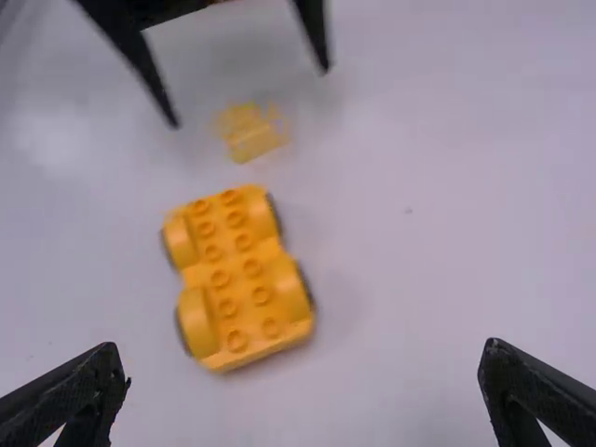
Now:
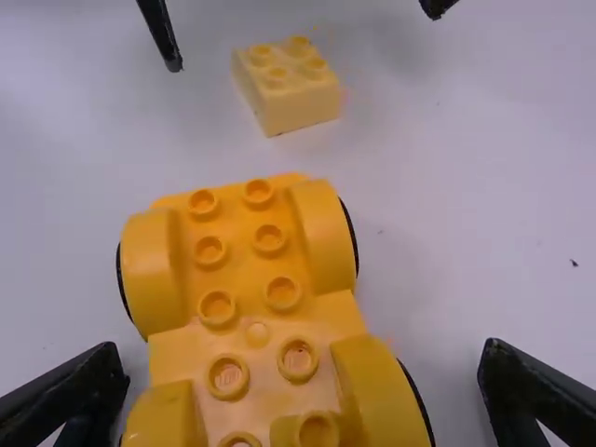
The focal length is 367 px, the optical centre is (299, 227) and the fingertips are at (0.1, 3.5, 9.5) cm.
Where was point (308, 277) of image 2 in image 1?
[253, 233]
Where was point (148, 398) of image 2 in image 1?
[184, 291]
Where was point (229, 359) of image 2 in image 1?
[219, 272]
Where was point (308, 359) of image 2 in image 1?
[256, 267]
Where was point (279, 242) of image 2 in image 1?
[239, 219]
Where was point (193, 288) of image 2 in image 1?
[199, 245]
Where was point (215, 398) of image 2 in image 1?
[215, 287]
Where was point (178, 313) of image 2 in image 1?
[194, 257]
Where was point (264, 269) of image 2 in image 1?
[233, 232]
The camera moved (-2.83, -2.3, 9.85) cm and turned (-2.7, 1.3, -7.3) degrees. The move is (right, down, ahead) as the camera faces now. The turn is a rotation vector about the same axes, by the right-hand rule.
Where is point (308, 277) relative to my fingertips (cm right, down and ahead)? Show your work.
In image 1: (253, 233)
Lens distortion: small
Without the rotation = (253, 233) rotated by (2.7, -1.3, 7.3) degrees = (245, 209)
Parallax in y = 209 - 277 = -68 px
Pixels from centre = 209 - 227 = -18 px
Depth = (focal length * move down - pixels from centre * move ahead) / parallax = (367 * (-2.3) - (-18) * 9.85) / (-68) = (-844.1 - (-177.3)) / (-68) = -666.8 / (-68) = 9.8 cm
Right of the camera = (x - centre x) * depth / focal length = (308 - 299) * 9.8 / 367 = 0.2 cm
Down from the camera = (y - centre y) * depth / focal length = (277 - 227) * 9.8 / 367 = 1.3 cm
Offset = (right, down, depth) - fingertips = (0.2, 1.3, 9.8) - (0.1, 3.5, 9.5) = (0.1, -2.2, 0.3) cm
Between the fingers? no
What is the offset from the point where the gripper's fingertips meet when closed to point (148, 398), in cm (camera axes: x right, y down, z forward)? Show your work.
In image 1: (184, 291)
Lens distortion: small
Without the rotation = (184, 291) rotated by (2.7, -1.3, 7.3) degrees = (169, 258)
Parallax in y = 258 - 398 = -140 px
Pixels from centre = 258 - 227 = 31 px
Depth = (focal length * move down - pixels from centre * move ahead) / parallax = (367 * (-2.3) - 31 * 9.85) / (-140) = (-844.1 - 305.35) / (-140) = -1149.45 / (-140) = 8.2 cm
Right of the camera = (x - centre x) * depth / focal length = (148 - 299) * 8.2 / 367 = -3.4 cm
Down from the camera = (y - centre y) * depth / focal length = (398 - 227) * 8.2 / 367 = 3.8 cm
Offset = (right, down, depth) - fingertips = (-3.4, 3.8, 8.2) - (0.1, 3.5, 9.5) = (-3.5, 0.3, -1.3) cm
Between the fingers? maybe
